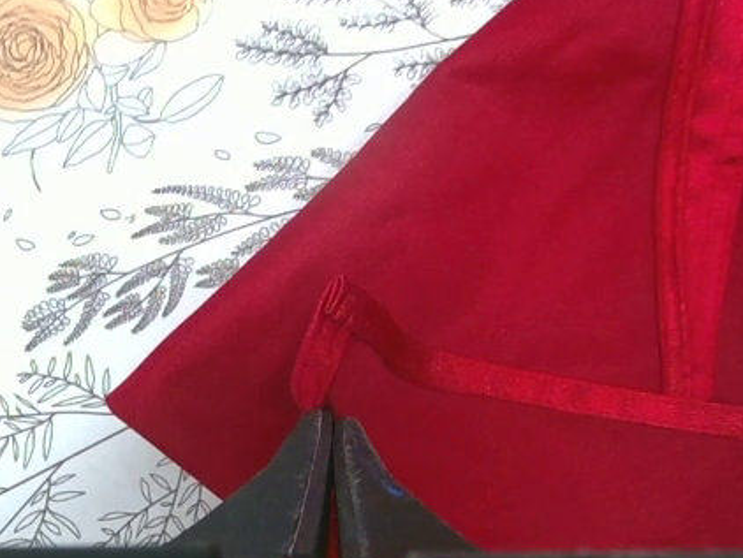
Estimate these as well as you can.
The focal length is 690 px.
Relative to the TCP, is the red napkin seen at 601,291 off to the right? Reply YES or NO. YES
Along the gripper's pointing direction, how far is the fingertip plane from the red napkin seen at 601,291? Close to 0.048m.
